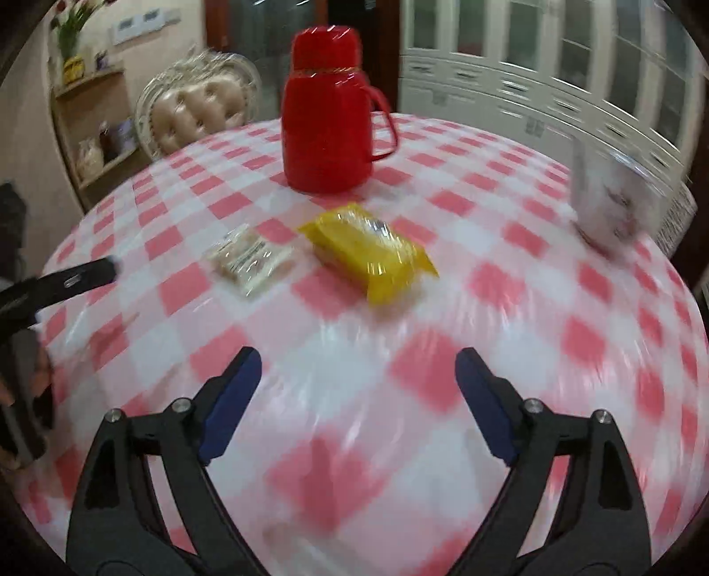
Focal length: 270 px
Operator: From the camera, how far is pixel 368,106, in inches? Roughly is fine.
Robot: 13 in
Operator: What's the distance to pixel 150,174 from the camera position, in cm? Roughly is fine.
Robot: 49 cm
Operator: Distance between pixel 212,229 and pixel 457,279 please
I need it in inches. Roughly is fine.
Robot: 12 in
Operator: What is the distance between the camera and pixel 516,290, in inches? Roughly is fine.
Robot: 10 in
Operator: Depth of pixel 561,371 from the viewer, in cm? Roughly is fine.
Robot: 18 cm
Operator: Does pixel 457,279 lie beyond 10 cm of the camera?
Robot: Yes
